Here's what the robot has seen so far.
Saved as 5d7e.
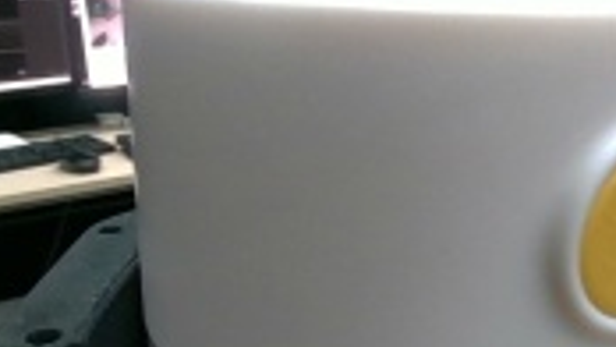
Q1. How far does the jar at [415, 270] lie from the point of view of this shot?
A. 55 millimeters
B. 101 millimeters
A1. A

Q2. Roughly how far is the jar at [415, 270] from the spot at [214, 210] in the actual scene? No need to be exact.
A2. 17 millimeters

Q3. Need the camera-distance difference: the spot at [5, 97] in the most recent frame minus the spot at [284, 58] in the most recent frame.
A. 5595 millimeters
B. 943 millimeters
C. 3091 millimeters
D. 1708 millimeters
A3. D

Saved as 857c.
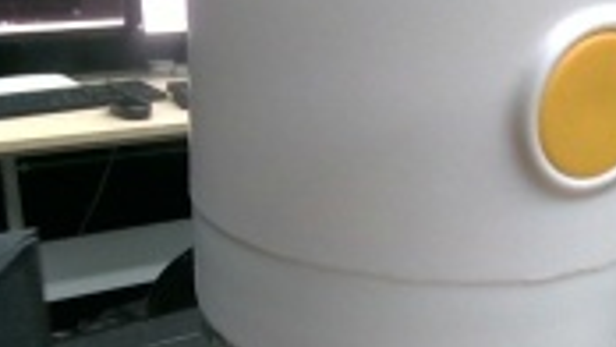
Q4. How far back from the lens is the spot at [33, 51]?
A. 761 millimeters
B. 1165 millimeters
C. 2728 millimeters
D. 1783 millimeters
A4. D

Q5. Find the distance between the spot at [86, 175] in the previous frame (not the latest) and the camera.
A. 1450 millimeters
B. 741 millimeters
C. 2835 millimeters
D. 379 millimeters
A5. A

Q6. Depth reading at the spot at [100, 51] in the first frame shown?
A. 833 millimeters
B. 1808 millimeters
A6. B

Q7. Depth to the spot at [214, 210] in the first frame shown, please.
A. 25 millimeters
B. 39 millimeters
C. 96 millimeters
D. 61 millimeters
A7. D

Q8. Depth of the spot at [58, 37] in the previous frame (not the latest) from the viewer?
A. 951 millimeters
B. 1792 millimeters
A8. B

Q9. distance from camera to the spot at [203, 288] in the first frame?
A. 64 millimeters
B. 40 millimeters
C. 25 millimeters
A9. A

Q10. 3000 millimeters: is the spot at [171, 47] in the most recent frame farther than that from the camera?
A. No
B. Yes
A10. A

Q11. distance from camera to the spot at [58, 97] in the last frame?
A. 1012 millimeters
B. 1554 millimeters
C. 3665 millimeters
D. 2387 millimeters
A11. B

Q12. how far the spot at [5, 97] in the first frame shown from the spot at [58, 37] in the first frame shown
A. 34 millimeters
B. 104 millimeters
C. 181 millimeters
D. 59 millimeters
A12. C

